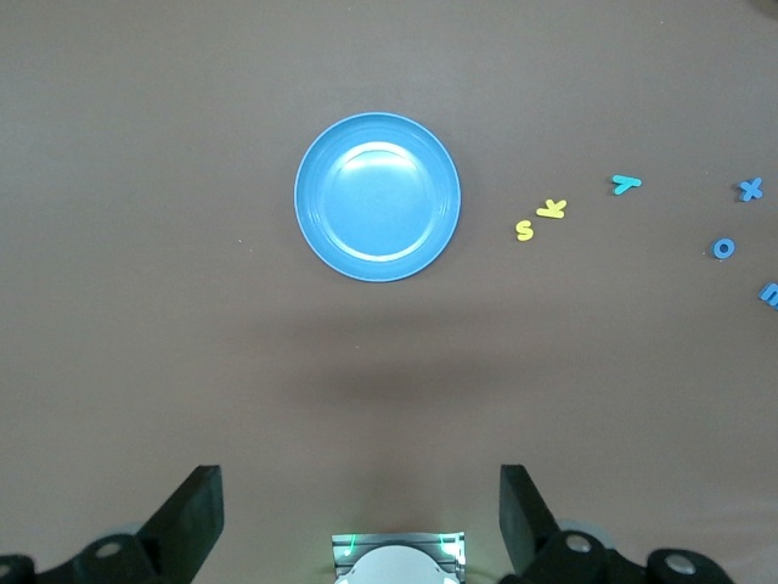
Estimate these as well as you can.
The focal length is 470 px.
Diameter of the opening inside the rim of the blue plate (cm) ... 18.6
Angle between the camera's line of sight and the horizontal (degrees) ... 78
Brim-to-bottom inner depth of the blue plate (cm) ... 1.6
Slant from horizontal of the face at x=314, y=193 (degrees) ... 21
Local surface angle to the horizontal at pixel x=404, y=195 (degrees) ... 1
